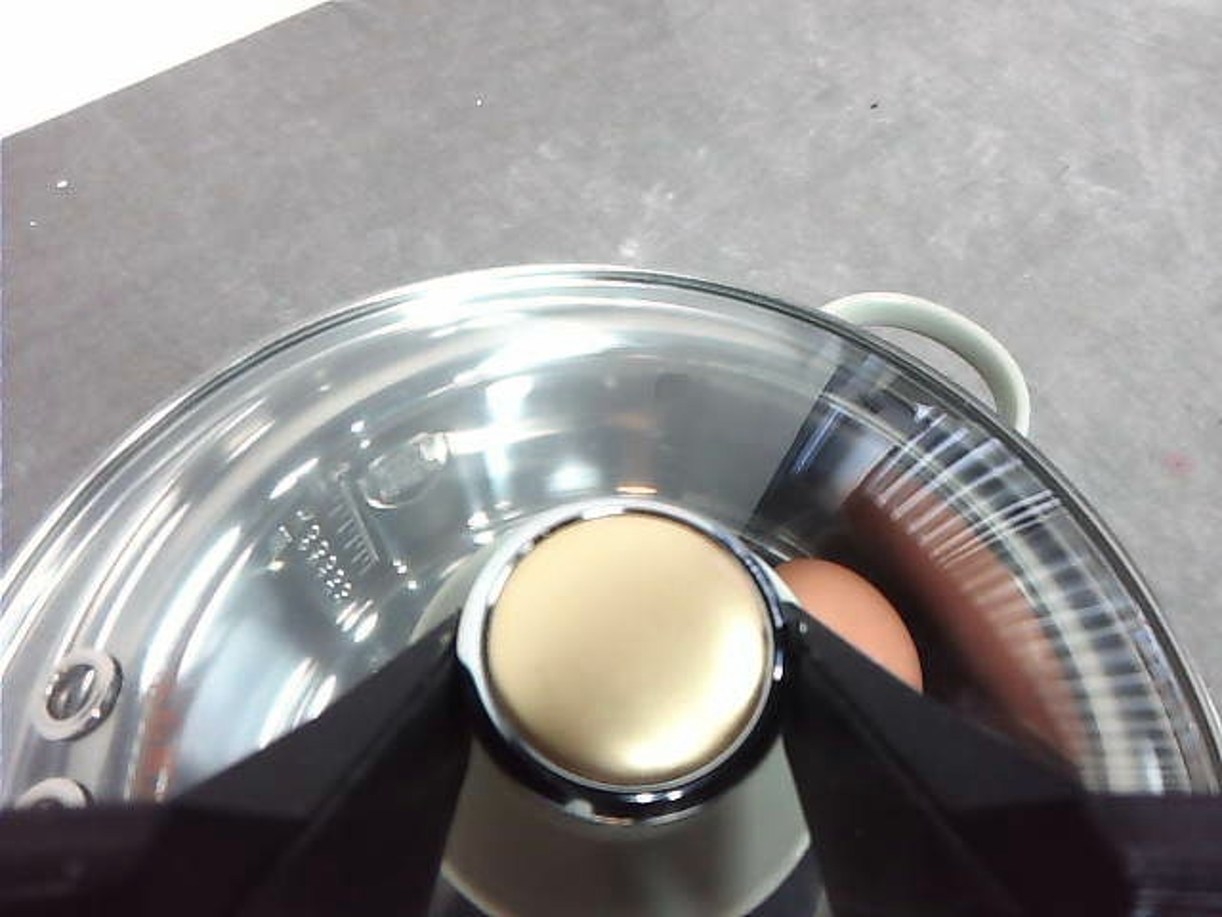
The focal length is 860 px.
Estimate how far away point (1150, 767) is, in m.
0.187
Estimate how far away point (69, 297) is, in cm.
40.8
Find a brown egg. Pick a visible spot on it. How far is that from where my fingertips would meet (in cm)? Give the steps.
Where the fingertips would meet: pixel (624, 634), depth ≈ 13.3 cm
Brown egg: pixel (854, 616), depth ≈ 25.6 cm
Ahead = object depth - fingertip depth = 25.6 - 13.3 = 12.3 cm
Right of the fingertips ≈ 6.8 cm
Down from the fingertips ≈ 1.9 cm
Total distance = √(ahead² + right² + down²) = √(12.3² + 6.8² + 1.9²) = 14.2 cm
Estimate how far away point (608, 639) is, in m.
0.107
